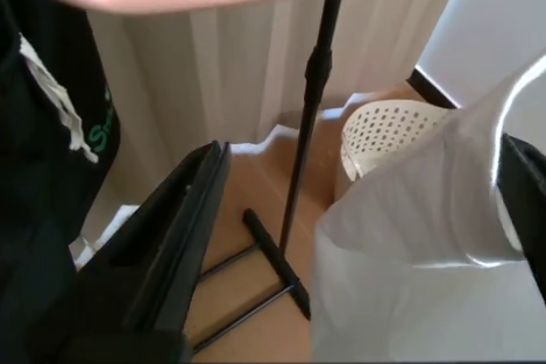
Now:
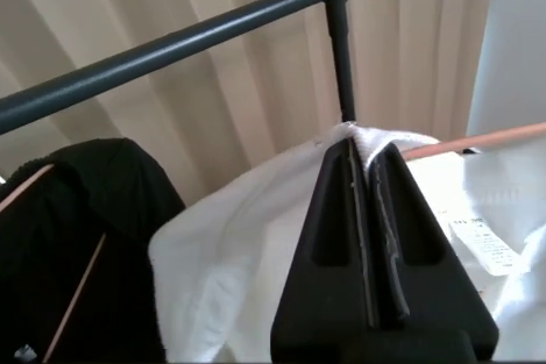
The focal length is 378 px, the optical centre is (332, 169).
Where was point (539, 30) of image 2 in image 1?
out of view
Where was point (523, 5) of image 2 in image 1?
out of view
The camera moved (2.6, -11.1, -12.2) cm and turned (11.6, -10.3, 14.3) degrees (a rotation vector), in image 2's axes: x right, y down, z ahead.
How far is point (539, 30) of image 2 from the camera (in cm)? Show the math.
Same point in image 1: out of view, so can't triangulate
Depth: about 92.4 cm
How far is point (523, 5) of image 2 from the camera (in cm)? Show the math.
Same point in image 1: out of view, so can't triangulate
Depth: about 91.5 cm
